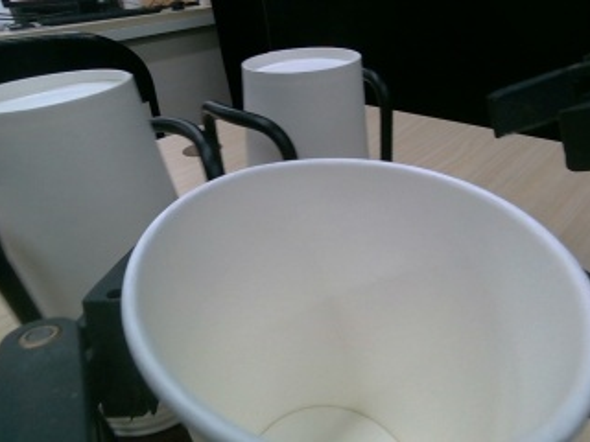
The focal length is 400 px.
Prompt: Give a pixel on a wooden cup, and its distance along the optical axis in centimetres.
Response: not in view

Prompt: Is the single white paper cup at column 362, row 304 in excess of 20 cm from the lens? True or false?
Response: false

